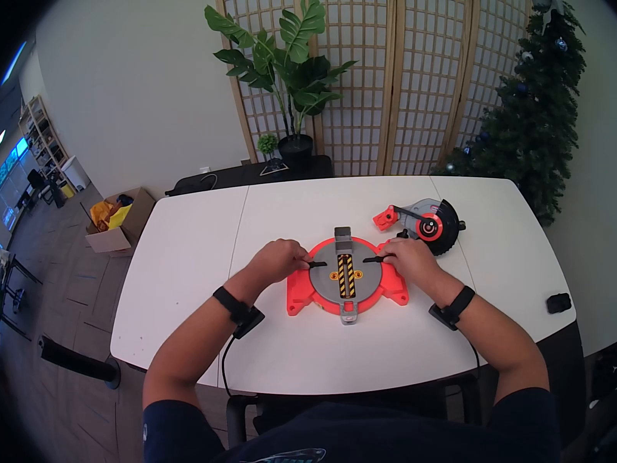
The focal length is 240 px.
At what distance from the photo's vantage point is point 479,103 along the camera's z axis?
96.1cm

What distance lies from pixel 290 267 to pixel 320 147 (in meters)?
1.046

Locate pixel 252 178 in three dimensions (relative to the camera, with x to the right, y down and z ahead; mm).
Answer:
(-304, -282, 1229)

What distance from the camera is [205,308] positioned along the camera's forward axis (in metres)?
0.334

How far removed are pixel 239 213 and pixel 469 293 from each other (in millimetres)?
612

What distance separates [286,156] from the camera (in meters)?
1.186

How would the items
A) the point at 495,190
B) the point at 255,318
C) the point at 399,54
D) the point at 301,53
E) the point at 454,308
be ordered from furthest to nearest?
1. the point at 399,54
2. the point at 301,53
3. the point at 495,190
4. the point at 255,318
5. the point at 454,308

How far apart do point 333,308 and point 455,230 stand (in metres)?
0.321

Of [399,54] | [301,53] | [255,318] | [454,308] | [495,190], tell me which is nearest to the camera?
[454,308]

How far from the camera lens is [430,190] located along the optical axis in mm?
657

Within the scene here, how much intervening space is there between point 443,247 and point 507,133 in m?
0.682

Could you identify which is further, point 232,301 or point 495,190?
point 495,190

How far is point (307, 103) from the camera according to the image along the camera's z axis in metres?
0.938

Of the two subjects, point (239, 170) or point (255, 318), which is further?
point (239, 170)

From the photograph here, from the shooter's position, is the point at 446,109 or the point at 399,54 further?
the point at 446,109

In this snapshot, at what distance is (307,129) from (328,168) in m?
0.257

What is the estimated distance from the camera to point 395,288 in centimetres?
45.5

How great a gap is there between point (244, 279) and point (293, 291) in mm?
134

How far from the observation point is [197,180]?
134.6 cm

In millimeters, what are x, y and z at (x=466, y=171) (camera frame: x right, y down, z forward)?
(802, -317, 989)

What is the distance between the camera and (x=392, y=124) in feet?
3.777

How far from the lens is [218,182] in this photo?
4.166ft

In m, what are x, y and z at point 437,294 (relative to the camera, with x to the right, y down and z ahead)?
(0.218, 0.108, 0.349)
